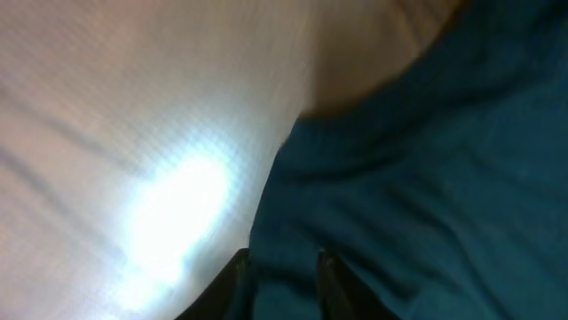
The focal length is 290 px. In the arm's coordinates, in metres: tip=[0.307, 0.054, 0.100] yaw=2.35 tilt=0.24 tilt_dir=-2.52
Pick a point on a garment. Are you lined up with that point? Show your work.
Garment: pixel (417, 185)
Where the gripper would land: (278, 173)
Offset right in the picture: about 0.100 m
Offset up in the picture: about -0.007 m
Picture right, in the arm's axes = (cos(yaw), sin(yaw)) = (cos(2.35), sin(2.35)) = (-0.703, 0.711)
Picture up, in the arm's axes = (-sin(yaw), cos(yaw)) = (-0.711, -0.703)
Move = offset right * picture right + offset up * picture up = 0.100 * (-0.703, 0.711) + (-0.007) * (-0.711, -0.703) = (-0.065, 0.076) m
New position = tip + move = (0.307, 0.054) + (-0.065, 0.076) = (0.242, 0.130) m
Distance to move = sqrt((-0.065)^2 + 0.076^2) = 0.100 m
Lined up (within 0.02 m)? 0.100 >= 0.02, so no
